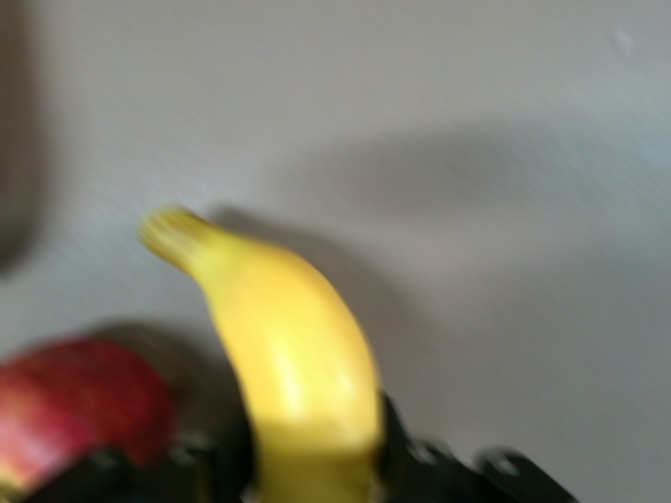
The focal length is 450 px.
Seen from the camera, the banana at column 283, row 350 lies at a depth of 11.9 centimeters.
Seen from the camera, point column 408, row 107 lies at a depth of 16.4 centimeters.
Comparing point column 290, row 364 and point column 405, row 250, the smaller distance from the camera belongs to point column 290, row 364.
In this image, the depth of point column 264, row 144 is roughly 16.8 centimeters.
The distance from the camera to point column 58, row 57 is 16.8 centimeters.
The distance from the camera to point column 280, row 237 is 17.1 centimeters.
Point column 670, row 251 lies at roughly 16.4 centimeters from the camera.
